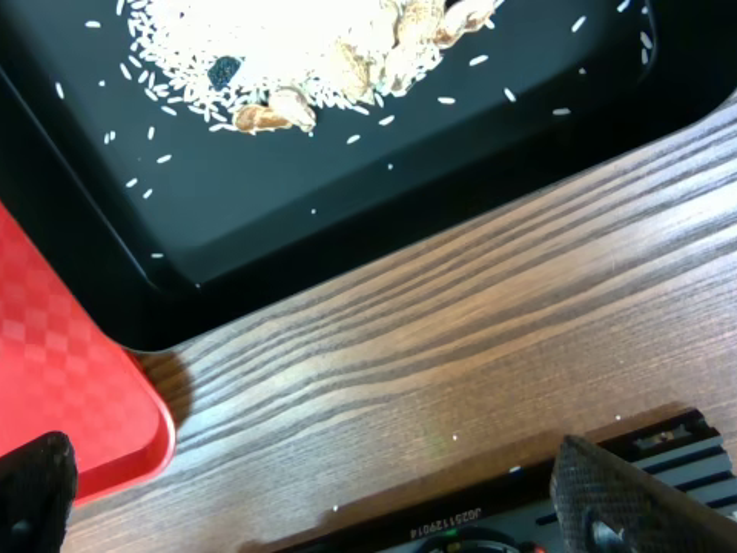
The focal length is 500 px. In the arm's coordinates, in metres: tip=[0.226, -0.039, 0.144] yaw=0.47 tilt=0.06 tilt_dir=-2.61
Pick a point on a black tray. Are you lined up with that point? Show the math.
Black tray: pixel (275, 208)
Spot straight below the gripper: (335, 214)
Gap right in the image ≈ -0.027 m
Gap up in the image ≈ 0.002 m
Image right, in the arm's axes = (cos(yaw), sin(yaw)) = (cos(0.47), sin(0.47)) = (0.892, 0.453)
Image up, in the arm's axes = (-sin(yaw), cos(yaw)) = (-0.453, 0.892)
Move = gap right × image right + gap up × image up = -0.027 × (0.892, 0.453) + 0.002 × (-0.453, 0.892) = (-0.025, -0.010) m
New position = tip + move = (0.226, -0.039) + (-0.025, -0.010) = (0.201, -0.049) m
Length of the move = √((-0.025)² + (-0.010)²) = 0.027 m
Lined up (within 0.02 m)? 0.027 ≥ 0.02, so no
